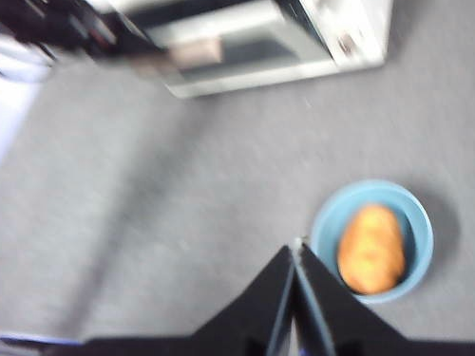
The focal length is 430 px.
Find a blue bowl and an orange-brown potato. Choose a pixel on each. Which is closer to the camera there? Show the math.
Blue bowl: at (335, 214), depth ≈ 46.5 cm
Orange-brown potato: at (370, 254), depth ≈ 40.7 cm
Compare the depths: 40.7 < 46.5
Closer: orange-brown potato
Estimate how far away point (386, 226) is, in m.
0.420
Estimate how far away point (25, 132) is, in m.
0.930
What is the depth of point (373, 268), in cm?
40.3
